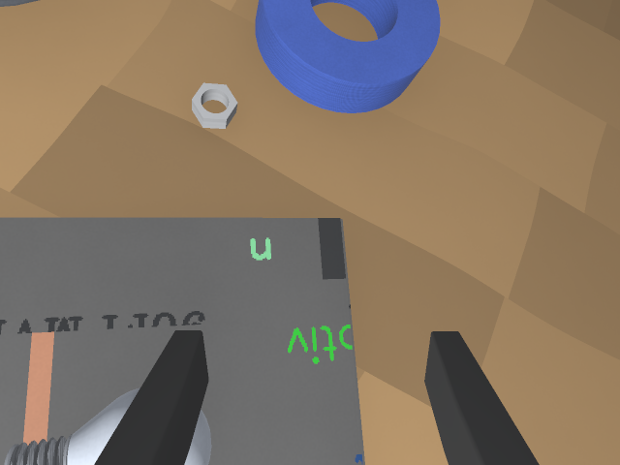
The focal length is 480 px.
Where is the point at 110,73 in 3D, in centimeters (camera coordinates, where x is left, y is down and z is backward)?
(6.6, -5.3, -15.7)

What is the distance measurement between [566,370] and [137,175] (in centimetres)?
15.8

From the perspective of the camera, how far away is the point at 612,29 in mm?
219

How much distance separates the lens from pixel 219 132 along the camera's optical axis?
16.0cm

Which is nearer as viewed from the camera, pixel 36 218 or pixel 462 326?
pixel 36 218

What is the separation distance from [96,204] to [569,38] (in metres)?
0.206

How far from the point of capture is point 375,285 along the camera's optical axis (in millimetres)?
158

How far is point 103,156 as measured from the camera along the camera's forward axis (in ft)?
0.490

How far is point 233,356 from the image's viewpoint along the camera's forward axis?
131mm

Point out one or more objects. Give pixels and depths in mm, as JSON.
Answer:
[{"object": "nut", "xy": [216, 95], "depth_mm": 160}]

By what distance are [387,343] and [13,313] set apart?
0.107 metres

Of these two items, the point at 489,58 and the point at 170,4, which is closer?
the point at 170,4

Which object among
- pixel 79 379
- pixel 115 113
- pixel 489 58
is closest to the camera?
pixel 79 379

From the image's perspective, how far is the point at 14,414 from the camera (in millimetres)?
116

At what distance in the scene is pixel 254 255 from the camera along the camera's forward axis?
14.0 centimetres

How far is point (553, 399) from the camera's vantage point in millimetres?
162

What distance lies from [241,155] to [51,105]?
0.061m

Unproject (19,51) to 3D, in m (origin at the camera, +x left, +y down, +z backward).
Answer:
(0.093, -0.058, -0.152)
